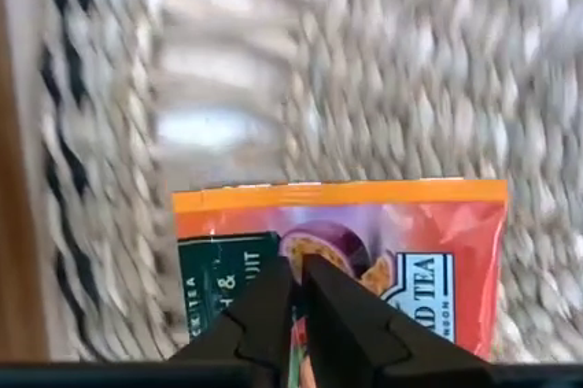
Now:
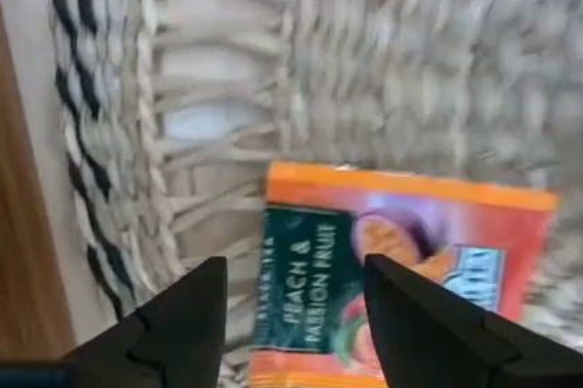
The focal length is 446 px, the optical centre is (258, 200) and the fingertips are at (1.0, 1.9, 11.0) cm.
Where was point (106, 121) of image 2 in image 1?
[91, 112]
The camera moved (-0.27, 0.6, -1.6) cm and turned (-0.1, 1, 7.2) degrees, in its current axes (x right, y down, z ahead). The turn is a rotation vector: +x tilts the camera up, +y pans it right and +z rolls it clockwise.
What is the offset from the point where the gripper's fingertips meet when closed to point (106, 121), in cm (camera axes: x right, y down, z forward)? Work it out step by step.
Match in image 1: (91, 112)
Lens distortion: small
Without the rotation = (91, 112) rotated by (0.1, -1, -7.2) degrees = (72, 133)
Disparity in x = 72 - 106 = -34 px
Pixels from centre = 72 - 258 = -186 px
Depth = (focal length * move right - pixels from centre * move ahead) / disparity = (446 * (-0.27) - (-186) * (-1.6)) / (-34) = (-120.42 - 297.6) / (-34) = -418.02 / (-34) = 12.3 cm
Right of the camera = (x - centre x) * depth / focal length = (106 - 258) * 12.3 / 446 = -4.2 cm
Down from the camera = (y - centre y) * depth / focal length = (121 - 200) * 12.3 / 446 = -2.2 cm
Offset = (right, down, depth) - fingertips = (-4.2, -2.2, 12.3) - (1.0, 1.9, 11.0) = (-5.2, -4.1, 1.3) cm
Between the fingers? no
